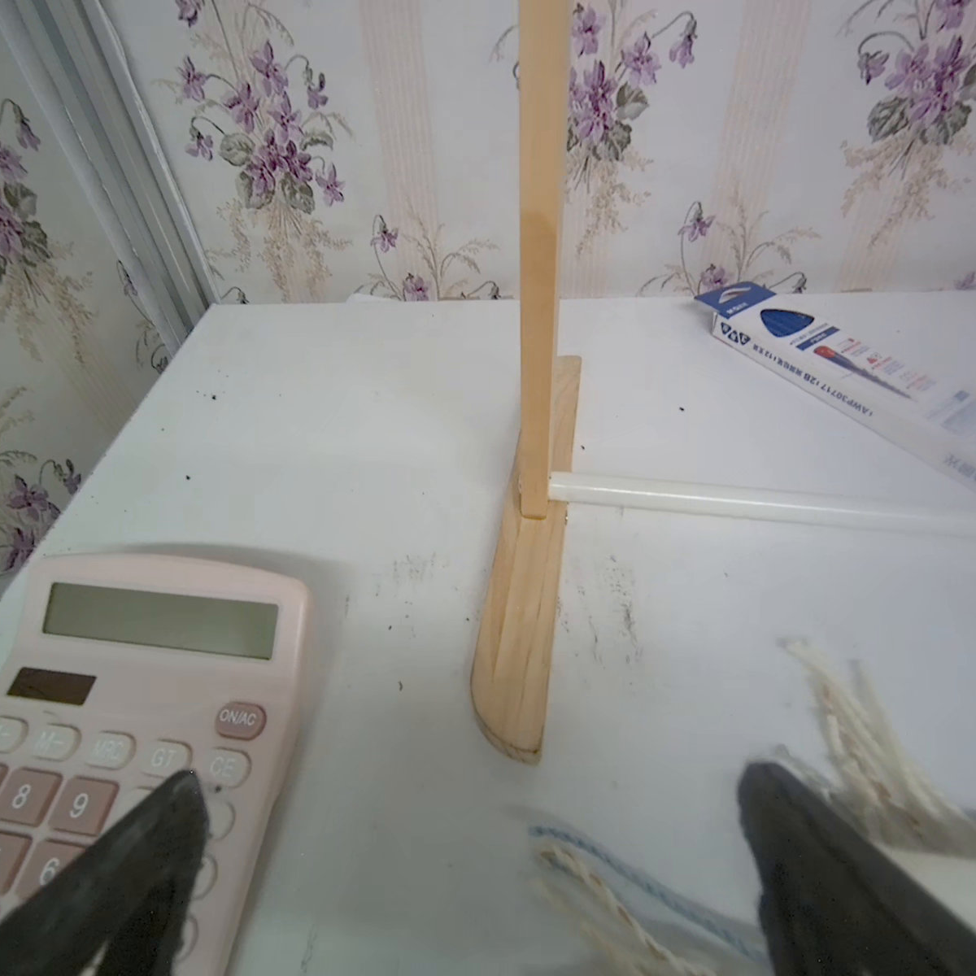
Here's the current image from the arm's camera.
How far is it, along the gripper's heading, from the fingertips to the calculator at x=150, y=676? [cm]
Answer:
Around 8.7 centimetres forward.
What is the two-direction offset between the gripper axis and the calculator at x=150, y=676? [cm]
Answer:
You'd move 12.1 centimetres left and 6.2 centimetres down.
